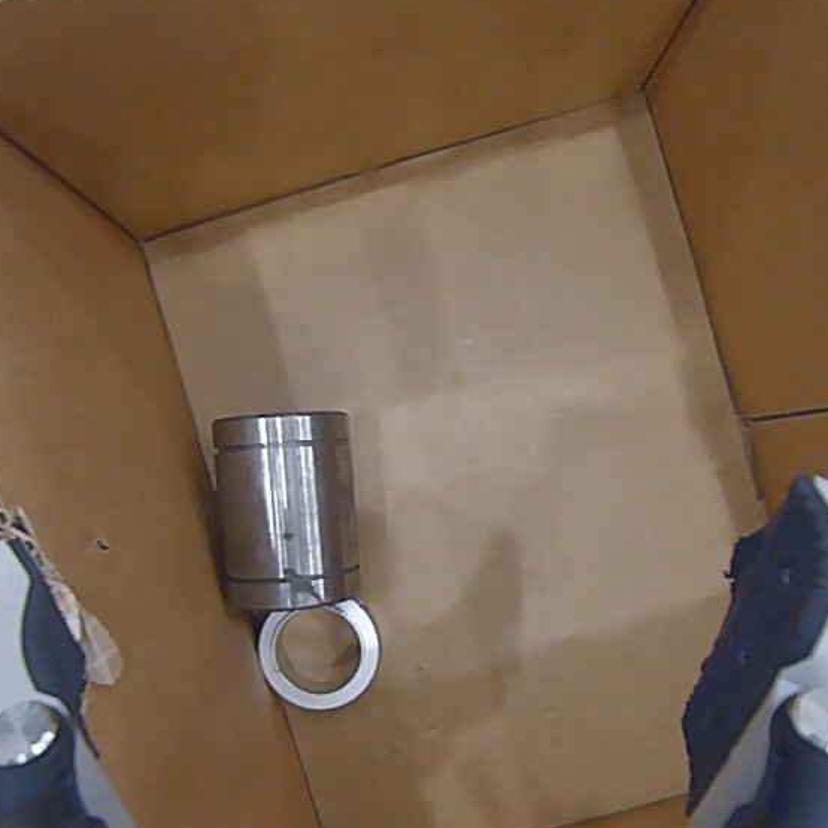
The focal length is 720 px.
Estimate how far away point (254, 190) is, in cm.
27.6
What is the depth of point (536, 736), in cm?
30.1
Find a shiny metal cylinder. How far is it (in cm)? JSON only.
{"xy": [285, 475], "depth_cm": 25.2}
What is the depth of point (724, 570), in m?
0.297
